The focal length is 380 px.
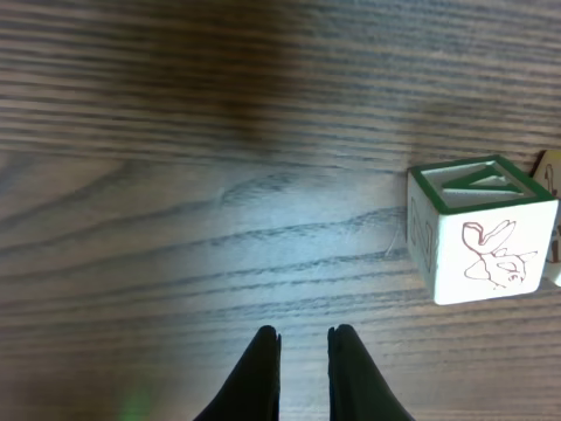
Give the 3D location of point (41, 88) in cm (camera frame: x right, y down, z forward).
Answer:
(-6.6, -3.4, 10.8)

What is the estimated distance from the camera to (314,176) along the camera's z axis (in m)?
0.119

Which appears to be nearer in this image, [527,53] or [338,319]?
[527,53]

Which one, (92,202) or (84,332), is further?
(84,332)

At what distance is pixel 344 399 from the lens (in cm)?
6.2

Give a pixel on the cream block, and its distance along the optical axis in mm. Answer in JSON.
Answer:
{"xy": [484, 234], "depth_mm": 94}

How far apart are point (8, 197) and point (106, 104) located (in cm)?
4.8

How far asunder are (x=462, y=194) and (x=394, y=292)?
0.187ft

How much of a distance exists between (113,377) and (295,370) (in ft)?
0.261

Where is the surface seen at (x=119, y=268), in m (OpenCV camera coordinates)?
(-0.057, 0.021, 0.139)

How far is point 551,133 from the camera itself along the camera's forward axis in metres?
0.111

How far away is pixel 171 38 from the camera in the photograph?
0.100 meters

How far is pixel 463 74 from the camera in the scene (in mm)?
103

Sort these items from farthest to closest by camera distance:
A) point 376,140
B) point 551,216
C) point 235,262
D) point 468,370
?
point 468,370 → point 235,262 → point 376,140 → point 551,216

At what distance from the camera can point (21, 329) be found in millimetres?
155

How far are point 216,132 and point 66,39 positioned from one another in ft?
0.146

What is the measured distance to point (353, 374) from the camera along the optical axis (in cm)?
6.9

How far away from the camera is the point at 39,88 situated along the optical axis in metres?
0.108
